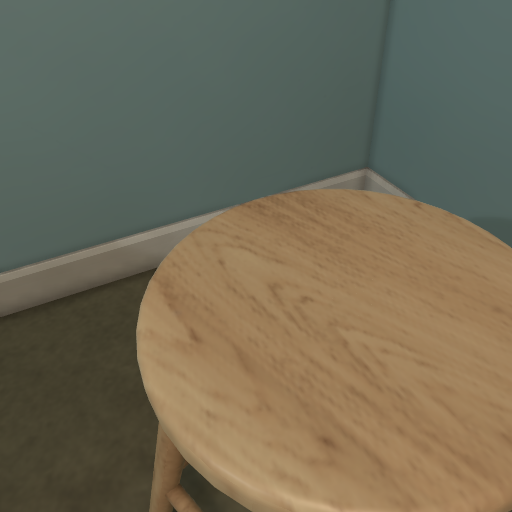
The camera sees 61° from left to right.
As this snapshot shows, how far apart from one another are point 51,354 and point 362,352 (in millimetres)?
746

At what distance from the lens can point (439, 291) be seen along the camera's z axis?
0.302 m

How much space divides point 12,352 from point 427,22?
103.3 cm

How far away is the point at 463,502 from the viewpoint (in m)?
0.196

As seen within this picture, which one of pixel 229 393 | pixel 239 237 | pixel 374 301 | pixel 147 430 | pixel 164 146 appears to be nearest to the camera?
pixel 229 393

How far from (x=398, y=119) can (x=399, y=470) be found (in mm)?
923

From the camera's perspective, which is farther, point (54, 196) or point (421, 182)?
point (421, 182)

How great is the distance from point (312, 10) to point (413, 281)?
2.396ft

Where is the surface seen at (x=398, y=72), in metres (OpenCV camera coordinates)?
(0.312, -0.402, 0.946)

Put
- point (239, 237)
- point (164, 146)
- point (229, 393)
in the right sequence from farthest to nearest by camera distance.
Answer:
point (164, 146) > point (239, 237) > point (229, 393)

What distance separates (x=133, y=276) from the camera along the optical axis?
100.2 centimetres

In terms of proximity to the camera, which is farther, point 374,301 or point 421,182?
point 421,182

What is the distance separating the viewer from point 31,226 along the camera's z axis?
2.787 feet

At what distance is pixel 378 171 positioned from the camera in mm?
1115

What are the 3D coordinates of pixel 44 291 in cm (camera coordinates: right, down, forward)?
(-45.6, 7.7, 92.9)

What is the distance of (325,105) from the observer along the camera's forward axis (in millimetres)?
983

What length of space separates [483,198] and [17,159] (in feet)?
2.869

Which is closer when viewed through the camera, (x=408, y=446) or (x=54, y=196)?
(x=408, y=446)

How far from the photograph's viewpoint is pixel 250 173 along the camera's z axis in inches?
39.42

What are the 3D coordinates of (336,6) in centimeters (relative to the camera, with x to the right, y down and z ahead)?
(16.1, -49.8, 86.1)

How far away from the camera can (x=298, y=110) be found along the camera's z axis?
3.150ft

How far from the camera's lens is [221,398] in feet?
0.797

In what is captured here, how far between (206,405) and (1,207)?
74.1cm
